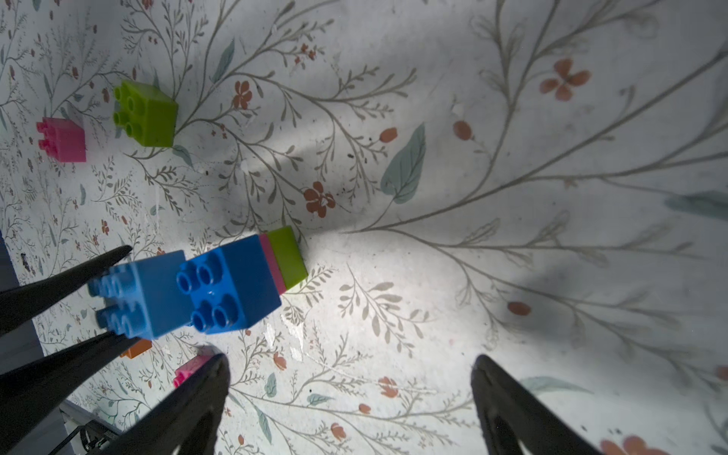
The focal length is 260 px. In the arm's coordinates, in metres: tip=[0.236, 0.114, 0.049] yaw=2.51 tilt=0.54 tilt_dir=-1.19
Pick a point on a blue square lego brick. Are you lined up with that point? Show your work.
Blue square lego brick: at (228, 283)
Spot straight below the gripper: (392, 312)
Error right in the picture ≈ -0.047 m
Error up in the picture ≈ 0.027 m
Picture right, in the arm's axes = (cos(yaw), sin(yaw)) = (cos(2.51), sin(2.51)) = (-0.807, 0.590)
Picture up, in the arm's axes = (-sin(yaw), cos(yaw)) = (-0.590, -0.807)
Move = error right × picture right + error up × picture up = -0.047 × (-0.807, 0.590) + 0.027 × (-0.590, -0.807) = (0.022, -0.050) m
New position = tip + move = (0.236, 0.114) + (0.022, -0.050) = (0.258, 0.064) m
Distance to move = √(0.022² + (-0.050)²) = 0.055 m
Lined up (within 0.02 m)? 0.055 ≥ 0.02, so no
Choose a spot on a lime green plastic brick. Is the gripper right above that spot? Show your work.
Lime green plastic brick: at (145, 117)
Spot straight below the gripper: (392, 312)
Error right in the picture ≈ -0.166 m
Error up in the picture ≈ 0.099 m
Picture right, in the arm's axes = (cos(yaw), sin(yaw)) = (cos(2.51), sin(2.51)) = (-0.807, 0.590)
Picture up, in the arm's axes = (-sin(yaw), cos(yaw)) = (-0.590, -0.807)
Move = error right × picture right + error up × picture up = -0.166 × (-0.807, 0.590) + 0.099 × (-0.590, -0.807) = (0.076, -0.178) m
New position = tip + move = (0.236, 0.114) + (0.076, -0.178) = (0.312, -0.064) m
Distance to move = √(0.076² + (-0.178)²) = 0.194 m
Lined up (within 0.02 m)? 0.194 ≥ 0.02, so no
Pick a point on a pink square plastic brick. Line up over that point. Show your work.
Pink square plastic brick: at (64, 143)
Spot straight below the gripper: (392, 312)
Error right in the picture ≈ -0.324 m
Error up in the picture ≈ 0.090 m
Picture right, in the arm's axes = (cos(yaw), sin(yaw)) = (cos(2.51), sin(2.51)) = (-0.807, 0.590)
Picture up, in the arm's axes = (-sin(yaw), cos(yaw)) = (-0.590, -0.807)
Move = error right × picture right + error up × picture up = -0.324 × (-0.807, 0.590) + 0.090 × (-0.590, -0.807) = (0.208, -0.264) m
New position = tip + move = (0.236, 0.114) + (0.208, -0.264) = (0.444, -0.150) m
Distance to move = √(0.208² + (-0.264)²) = 0.336 m
Lined up before moving (within 0.02 m)? 0.336 ≥ 0.02, so no
